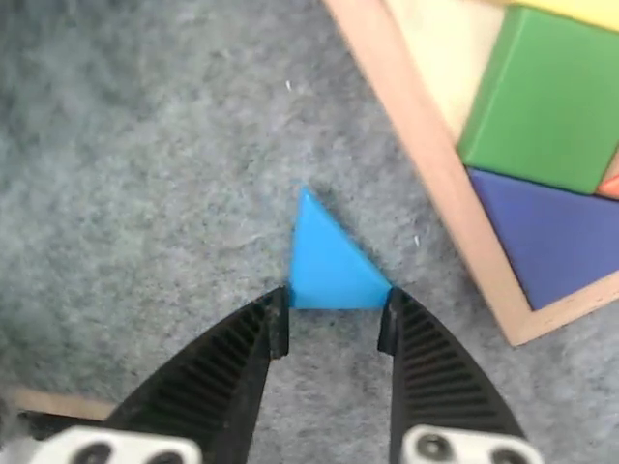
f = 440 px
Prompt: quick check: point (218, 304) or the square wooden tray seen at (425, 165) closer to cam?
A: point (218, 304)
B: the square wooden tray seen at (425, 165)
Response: B

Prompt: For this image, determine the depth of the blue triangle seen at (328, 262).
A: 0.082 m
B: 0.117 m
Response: B

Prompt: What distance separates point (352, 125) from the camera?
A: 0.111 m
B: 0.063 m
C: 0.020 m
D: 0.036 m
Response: A

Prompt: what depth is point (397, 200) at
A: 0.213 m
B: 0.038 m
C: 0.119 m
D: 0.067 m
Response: C

